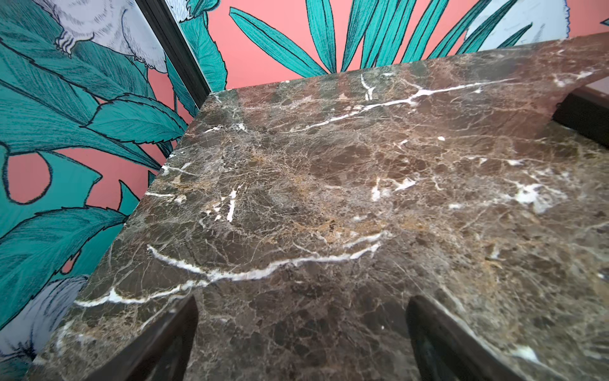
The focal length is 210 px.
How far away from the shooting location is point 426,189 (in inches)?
7.72

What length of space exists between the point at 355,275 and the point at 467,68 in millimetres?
312

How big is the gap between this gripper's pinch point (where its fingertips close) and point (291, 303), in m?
0.076

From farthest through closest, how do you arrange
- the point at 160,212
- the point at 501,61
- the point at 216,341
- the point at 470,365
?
the point at 501,61
the point at 160,212
the point at 216,341
the point at 470,365

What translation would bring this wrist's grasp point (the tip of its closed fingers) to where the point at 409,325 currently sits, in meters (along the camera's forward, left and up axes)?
(0.001, -0.049, -0.008)

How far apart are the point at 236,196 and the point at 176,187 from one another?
9.2 centimetres

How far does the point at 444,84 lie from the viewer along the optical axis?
28.3cm

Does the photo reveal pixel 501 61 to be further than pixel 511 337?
Yes

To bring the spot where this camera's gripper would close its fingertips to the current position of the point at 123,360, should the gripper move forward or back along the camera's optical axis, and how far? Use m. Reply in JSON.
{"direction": "back", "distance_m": 0.033}

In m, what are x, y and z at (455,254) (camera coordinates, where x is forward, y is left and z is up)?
(0.158, -0.116, -0.048)

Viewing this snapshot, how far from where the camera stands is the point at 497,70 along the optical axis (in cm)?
27.6

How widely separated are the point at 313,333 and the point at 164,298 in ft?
0.439

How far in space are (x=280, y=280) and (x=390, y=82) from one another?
11.60 inches

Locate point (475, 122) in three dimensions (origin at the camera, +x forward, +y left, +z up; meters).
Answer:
(0.232, -0.192, 0.064)

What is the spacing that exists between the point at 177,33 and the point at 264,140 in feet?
0.864

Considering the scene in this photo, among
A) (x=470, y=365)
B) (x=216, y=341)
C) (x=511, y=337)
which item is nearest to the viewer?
(x=470, y=365)

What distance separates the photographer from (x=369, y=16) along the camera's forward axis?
0.335 m

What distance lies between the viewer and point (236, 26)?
36.4cm

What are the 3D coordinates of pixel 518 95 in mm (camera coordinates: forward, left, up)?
(242, -249, 95)

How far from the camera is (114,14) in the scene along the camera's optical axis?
294 millimetres

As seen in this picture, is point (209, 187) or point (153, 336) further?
point (209, 187)

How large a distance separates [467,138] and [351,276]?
182 mm

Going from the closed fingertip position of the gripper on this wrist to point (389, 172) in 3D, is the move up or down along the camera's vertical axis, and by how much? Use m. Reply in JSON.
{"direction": "up", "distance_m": 0.062}

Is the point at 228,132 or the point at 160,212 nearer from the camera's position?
the point at 160,212

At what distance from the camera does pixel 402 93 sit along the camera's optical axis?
292 mm

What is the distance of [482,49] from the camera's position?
13.57 inches

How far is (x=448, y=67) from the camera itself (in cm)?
30.5
